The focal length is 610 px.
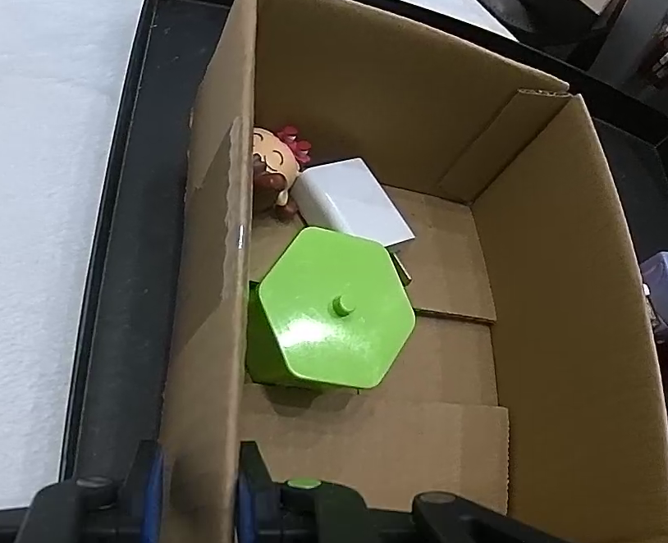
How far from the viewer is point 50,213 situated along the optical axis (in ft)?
0.811

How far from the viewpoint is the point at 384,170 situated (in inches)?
11.98

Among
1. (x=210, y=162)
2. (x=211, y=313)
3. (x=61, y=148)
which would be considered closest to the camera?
(x=211, y=313)

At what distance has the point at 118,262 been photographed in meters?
0.246

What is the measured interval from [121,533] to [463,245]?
252 millimetres

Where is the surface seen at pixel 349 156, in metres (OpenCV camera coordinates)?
(0.008, -0.056, 0.294)

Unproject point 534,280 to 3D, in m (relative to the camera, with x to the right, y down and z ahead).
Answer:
(0.094, 0.003, 0.272)

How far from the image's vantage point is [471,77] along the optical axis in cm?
25.4

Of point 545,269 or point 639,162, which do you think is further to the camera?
point 639,162

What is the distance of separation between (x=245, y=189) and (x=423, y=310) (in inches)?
5.84

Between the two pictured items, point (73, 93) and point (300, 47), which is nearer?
point (300, 47)

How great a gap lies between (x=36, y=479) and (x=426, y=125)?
22.6cm

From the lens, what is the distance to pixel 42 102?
0.275 m

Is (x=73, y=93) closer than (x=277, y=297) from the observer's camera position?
No

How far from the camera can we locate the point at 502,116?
0.898 feet

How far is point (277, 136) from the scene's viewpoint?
274mm

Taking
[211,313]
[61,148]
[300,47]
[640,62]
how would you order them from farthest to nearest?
[640,62], [61,148], [300,47], [211,313]

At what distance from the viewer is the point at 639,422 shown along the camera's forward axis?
200 millimetres

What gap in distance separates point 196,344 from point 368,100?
0.150 metres

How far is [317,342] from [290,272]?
2.5 centimetres

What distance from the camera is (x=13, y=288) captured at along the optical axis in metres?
0.224

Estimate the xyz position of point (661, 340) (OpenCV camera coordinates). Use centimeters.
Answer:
(22.0, 4.1, 36.0)

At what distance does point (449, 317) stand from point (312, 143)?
10.5cm
